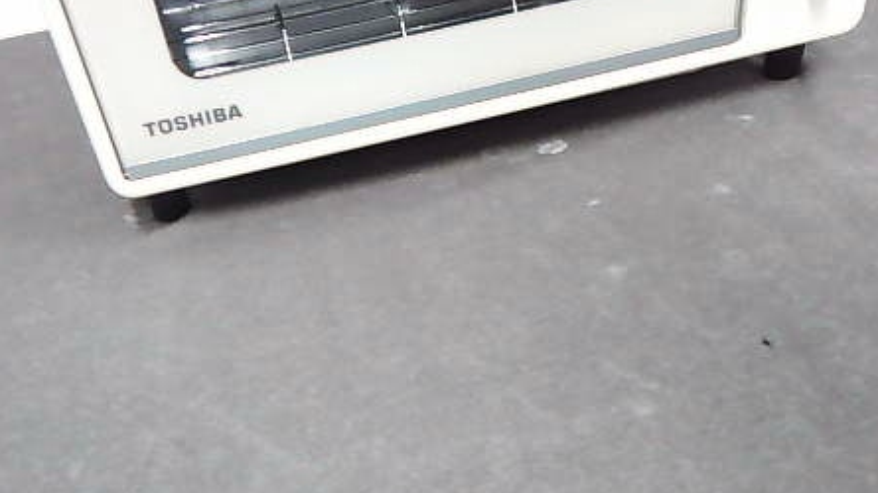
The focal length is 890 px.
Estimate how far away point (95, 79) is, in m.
0.359
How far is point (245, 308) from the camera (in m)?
0.364
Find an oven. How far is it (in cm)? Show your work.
Position in the image: (411, 93)
Opposite edges: (60, 55), (802, 55)
Size in the image = 802 - 60 = 742 px
Real size ≈ 34.8 cm
Distance from the camera = focal length × real size / size in the image = 890 × 34.8 / 742 = 41.7 cm
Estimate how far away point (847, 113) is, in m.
0.427
